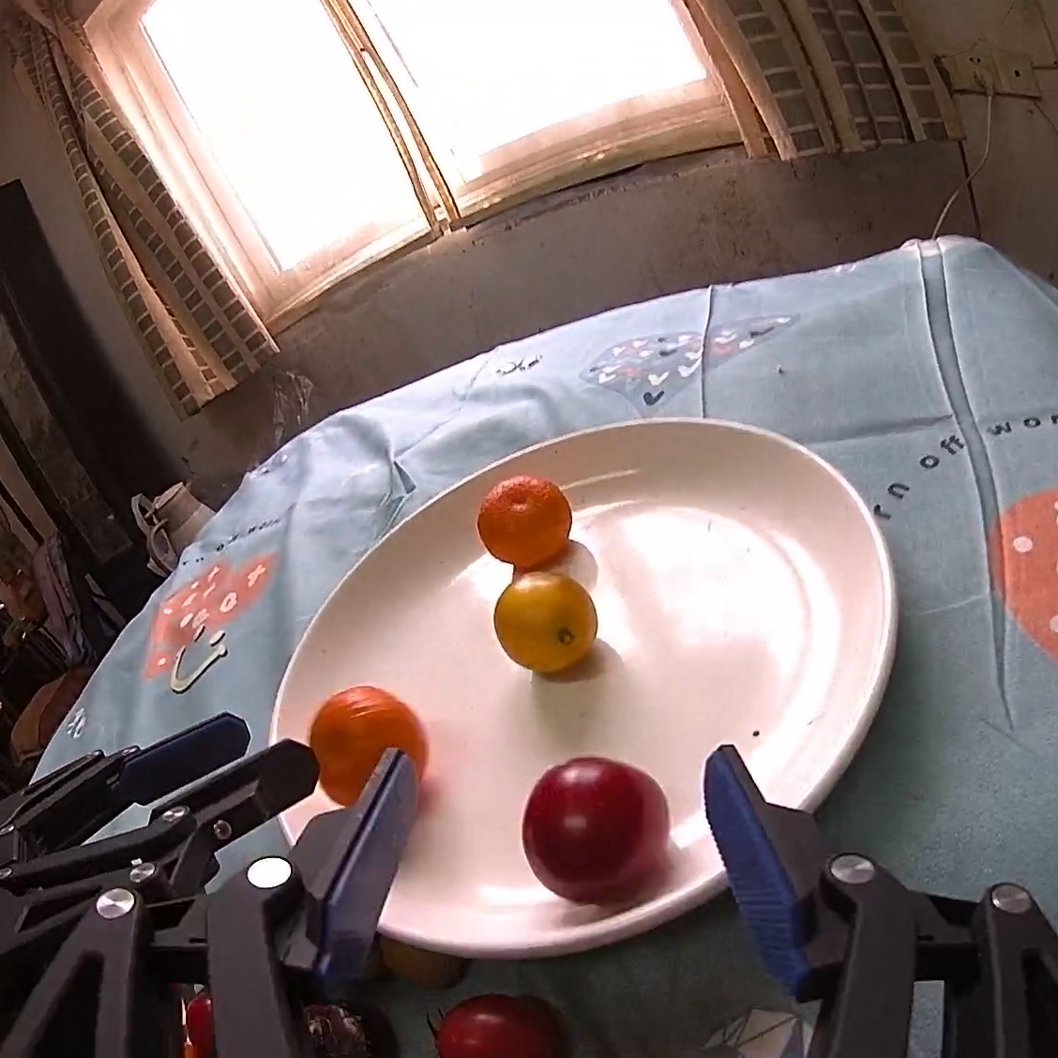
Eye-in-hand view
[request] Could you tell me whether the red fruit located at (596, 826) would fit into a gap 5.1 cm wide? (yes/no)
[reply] yes
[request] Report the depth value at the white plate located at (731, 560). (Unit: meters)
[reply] 0.226 m
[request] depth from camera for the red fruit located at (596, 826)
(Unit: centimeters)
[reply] 13.3 cm
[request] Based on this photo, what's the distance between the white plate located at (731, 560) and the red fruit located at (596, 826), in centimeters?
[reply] 13.2 cm
